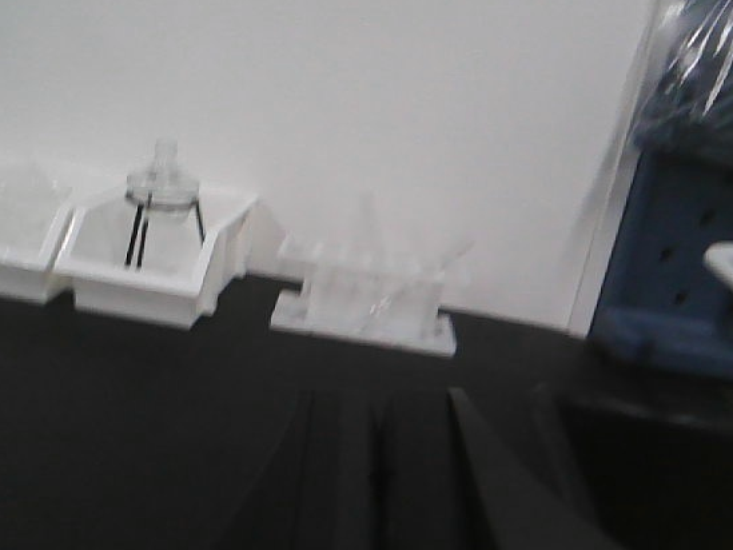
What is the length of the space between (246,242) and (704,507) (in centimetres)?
62.7

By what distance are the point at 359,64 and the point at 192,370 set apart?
423mm

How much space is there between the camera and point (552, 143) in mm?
828

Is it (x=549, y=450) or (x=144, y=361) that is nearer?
(x=549, y=450)

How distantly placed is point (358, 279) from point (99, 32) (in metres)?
0.449

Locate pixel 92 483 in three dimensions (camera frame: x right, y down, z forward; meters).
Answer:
(-0.193, 0.147, 0.477)

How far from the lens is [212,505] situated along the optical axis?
473 millimetres

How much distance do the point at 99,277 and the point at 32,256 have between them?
0.233 feet

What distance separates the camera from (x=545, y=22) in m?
0.781

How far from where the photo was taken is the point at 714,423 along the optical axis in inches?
27.98

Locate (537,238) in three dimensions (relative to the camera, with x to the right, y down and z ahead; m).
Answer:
(0.227, -0.049, 0.871)

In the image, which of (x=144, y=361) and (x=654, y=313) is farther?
(x=654, y=313)

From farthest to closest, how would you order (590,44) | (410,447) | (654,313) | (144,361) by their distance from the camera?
(654,313), (590,44), (144,361), (410,447)

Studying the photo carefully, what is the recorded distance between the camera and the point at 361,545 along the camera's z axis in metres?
0.078

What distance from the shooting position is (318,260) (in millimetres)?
735

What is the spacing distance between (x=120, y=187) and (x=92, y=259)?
0.447 ft

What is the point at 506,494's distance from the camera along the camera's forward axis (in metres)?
0.085

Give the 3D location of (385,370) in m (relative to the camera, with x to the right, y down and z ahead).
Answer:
(0.020, 0.100, 0.692)

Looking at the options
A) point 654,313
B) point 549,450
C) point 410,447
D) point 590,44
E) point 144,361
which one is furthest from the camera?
point 654,313

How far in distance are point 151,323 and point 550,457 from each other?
42.9cm

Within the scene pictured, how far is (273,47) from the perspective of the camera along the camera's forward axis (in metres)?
0.814

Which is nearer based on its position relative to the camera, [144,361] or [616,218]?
[144,361]

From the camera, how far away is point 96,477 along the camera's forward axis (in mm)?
483
